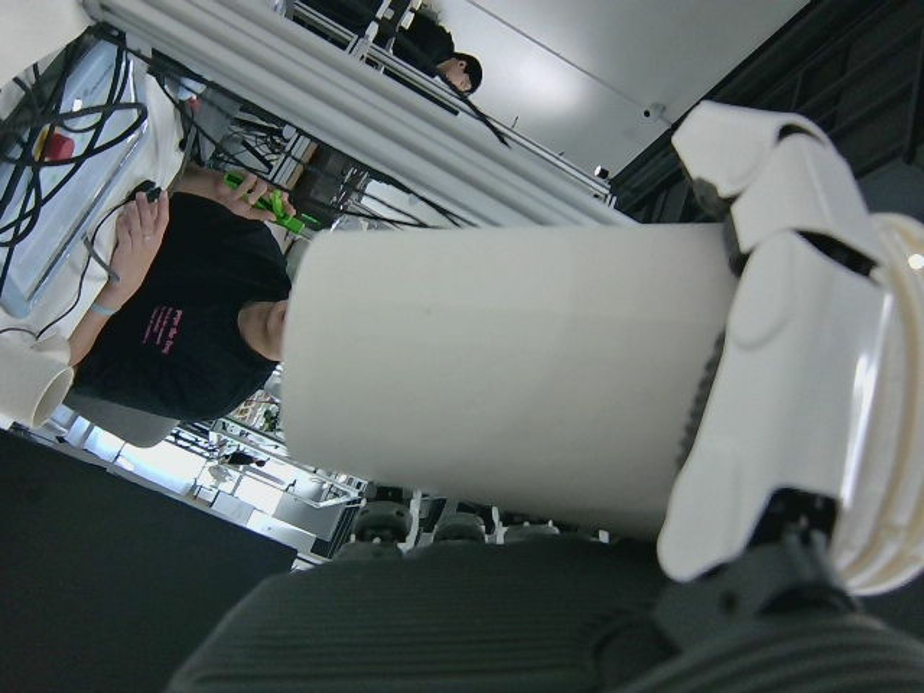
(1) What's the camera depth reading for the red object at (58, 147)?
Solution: 61.3 centimeters, roughly.
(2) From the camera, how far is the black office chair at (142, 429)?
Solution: The camera is 148.3 centimeters from the black office chair at (142, 429).
